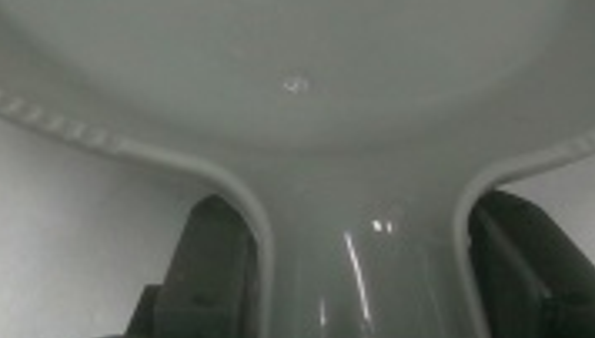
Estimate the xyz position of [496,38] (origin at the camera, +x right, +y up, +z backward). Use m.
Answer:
(0.041, 0.027, -0.152)

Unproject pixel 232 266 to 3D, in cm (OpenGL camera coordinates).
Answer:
(-0.7, -1.1, -8.2)

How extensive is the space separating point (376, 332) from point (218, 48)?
0.070m

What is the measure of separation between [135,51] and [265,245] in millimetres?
58

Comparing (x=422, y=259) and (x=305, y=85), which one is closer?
(x=422, y=259)

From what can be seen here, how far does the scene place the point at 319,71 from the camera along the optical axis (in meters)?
0.137

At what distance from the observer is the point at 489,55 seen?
149 millimetres

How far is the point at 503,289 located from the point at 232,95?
0.065 meters

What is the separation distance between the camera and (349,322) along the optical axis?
0.084m

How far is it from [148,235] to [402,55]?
0.061m

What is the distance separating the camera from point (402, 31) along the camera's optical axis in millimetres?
148

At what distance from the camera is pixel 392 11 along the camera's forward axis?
150 mm

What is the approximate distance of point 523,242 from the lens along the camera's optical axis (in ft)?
0.275

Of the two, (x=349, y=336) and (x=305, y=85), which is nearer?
(x=349, y=336)

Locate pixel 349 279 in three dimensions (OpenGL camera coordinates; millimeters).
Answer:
(6, -13, -87)

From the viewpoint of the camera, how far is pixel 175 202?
0.361 feet

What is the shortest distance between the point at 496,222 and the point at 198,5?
0.250ft

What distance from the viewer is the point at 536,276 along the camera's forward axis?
0.078 metres

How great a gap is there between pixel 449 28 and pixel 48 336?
0.319ft

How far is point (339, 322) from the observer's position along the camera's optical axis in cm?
8.4
